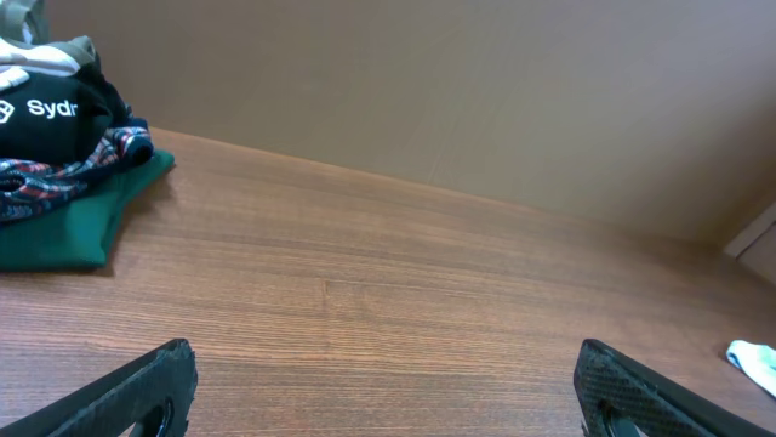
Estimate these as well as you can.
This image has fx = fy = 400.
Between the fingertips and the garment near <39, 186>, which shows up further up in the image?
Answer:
In the image, the garment near <39, 186> appears further up.
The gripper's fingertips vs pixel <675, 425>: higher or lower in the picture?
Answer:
The gripper's fingertips are higher in the picture.
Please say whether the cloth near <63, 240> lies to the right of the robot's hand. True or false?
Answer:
False
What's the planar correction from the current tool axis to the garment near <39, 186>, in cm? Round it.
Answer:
Go 25 cm to the left and 3 cm down.
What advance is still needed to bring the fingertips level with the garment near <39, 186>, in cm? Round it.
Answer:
Roughly 19 cm ahead of the tips.
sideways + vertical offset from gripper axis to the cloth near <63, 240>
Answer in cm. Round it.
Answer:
The sideways and vertical offset from the gripper's axis to the cloth near <63, 240> is 24 cm to the left and 7 cm down.
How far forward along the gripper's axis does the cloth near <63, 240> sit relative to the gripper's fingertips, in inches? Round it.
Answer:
Roughly 7 in ahead of the tips.
